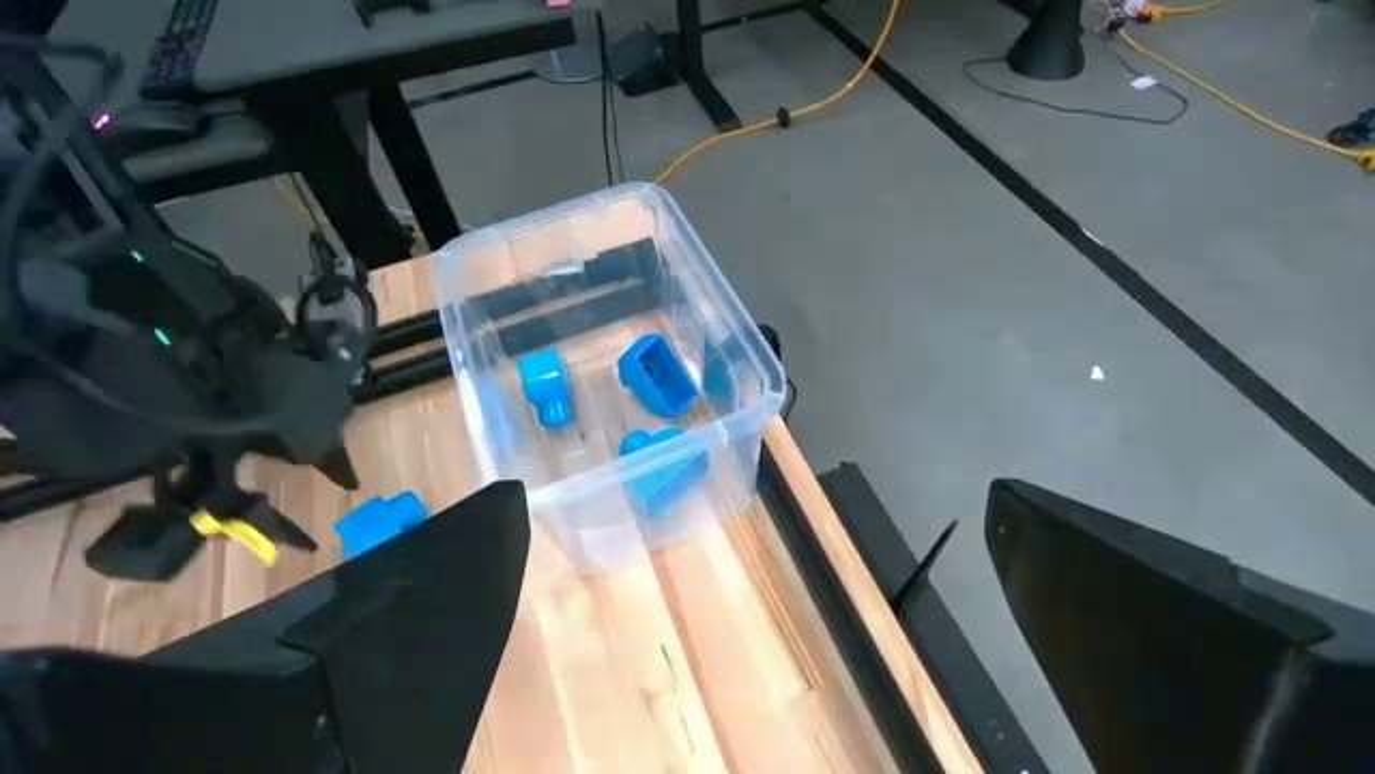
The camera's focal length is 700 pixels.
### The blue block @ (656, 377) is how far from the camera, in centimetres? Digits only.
57.6

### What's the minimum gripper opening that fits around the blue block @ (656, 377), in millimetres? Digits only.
47

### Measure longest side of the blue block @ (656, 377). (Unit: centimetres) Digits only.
6.8

